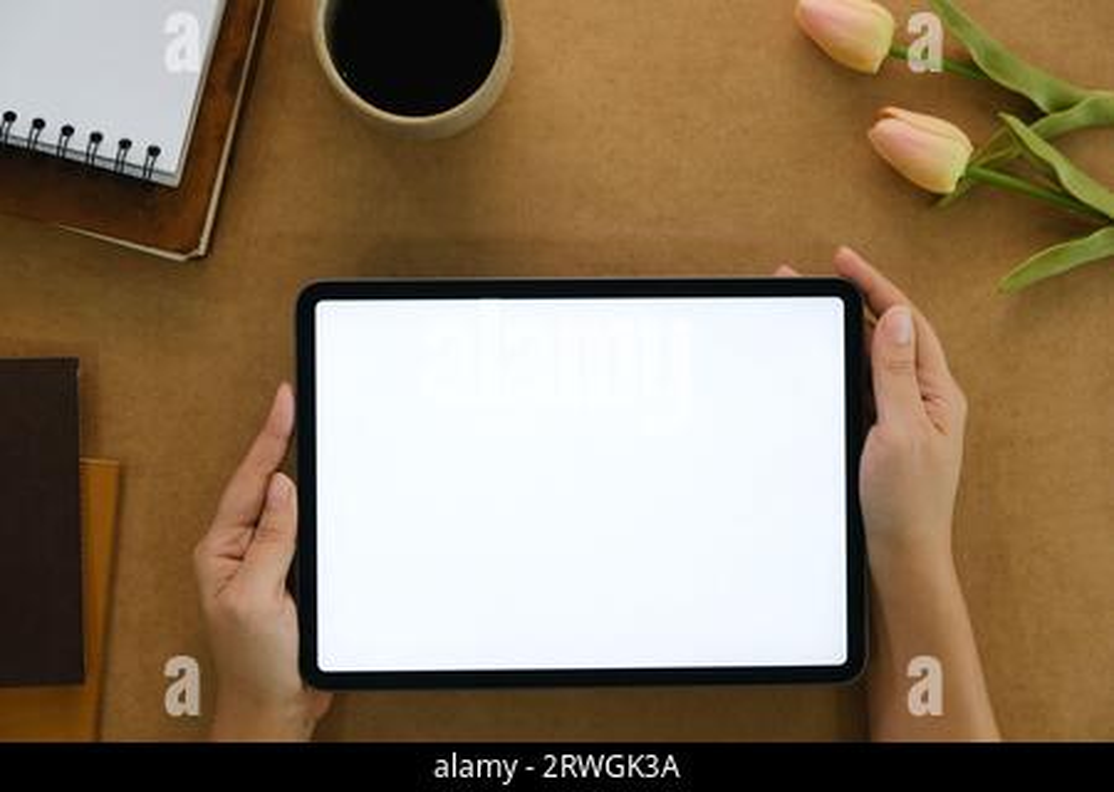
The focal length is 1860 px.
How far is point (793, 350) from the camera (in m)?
0.837
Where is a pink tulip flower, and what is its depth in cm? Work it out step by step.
Pixel: (922, 149)
Edges: (875, 124), (964, 172)
Size in pixels = √((964 − 875)² + (172 − 124)²) = 101 px
Actual size ≈ 4.7 cm
Depth = focal length × actual size ÷ size in pixels = 1860 × 4.7 ÷ 101 = 86.6 cm
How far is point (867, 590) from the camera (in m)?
0.869
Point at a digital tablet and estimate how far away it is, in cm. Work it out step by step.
Pixel: (580, 483)
Edges: (303, 483), (857, 478)
Size in pixels = √((857 − 303)² + (483 − 478)²) = 554 px
Actual size ≈ 25.1 cm
Depth = focal length × actual size ÷ size in pixels = 1860 × 25.1 ÷ 554 = 84.3 cm
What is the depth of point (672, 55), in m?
0.884
